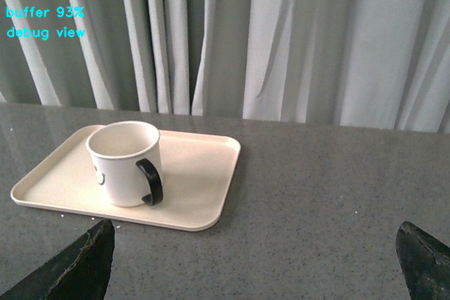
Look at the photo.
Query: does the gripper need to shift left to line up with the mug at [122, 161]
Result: Yes
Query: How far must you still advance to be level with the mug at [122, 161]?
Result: ~0.281 metres
